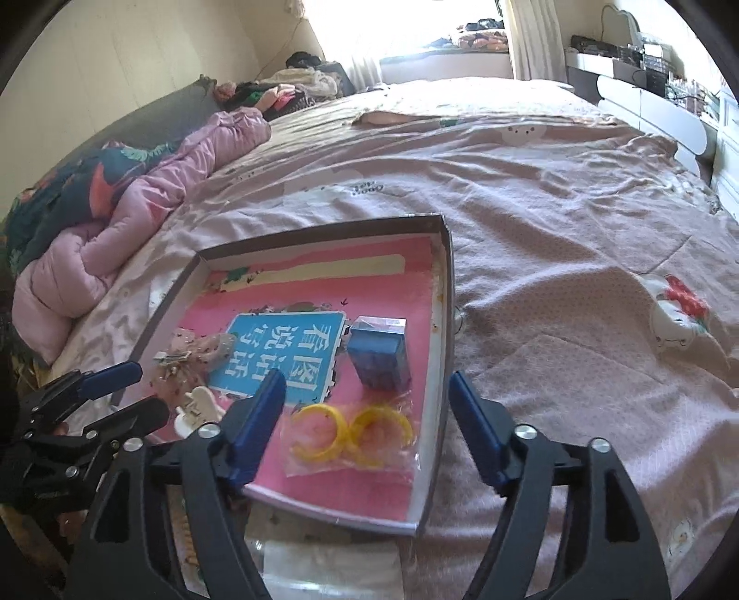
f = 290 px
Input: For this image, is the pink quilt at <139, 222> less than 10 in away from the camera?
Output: no
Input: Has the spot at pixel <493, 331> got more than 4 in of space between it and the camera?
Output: yes
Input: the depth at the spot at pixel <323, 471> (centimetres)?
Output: The depth is 14.9 cm.
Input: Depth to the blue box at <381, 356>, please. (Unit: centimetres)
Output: About 14.9 cm from the camera.
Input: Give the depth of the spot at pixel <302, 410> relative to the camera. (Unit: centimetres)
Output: Looks like 16.5 cm.
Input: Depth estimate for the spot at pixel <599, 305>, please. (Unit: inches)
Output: Somewhere near 6.1 in.
